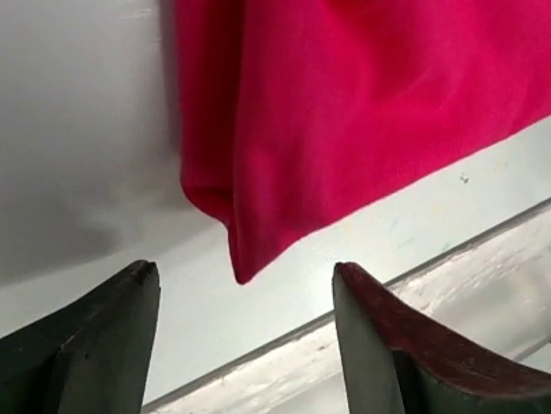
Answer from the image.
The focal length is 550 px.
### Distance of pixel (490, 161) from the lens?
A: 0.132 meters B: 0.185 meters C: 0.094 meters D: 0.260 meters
D

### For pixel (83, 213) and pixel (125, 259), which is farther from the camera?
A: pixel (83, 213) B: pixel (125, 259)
B

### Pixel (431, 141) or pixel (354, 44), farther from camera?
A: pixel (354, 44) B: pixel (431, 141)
B

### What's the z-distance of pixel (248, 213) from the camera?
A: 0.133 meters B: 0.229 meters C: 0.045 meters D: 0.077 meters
A

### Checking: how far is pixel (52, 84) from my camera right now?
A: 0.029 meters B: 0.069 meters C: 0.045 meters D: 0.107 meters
D

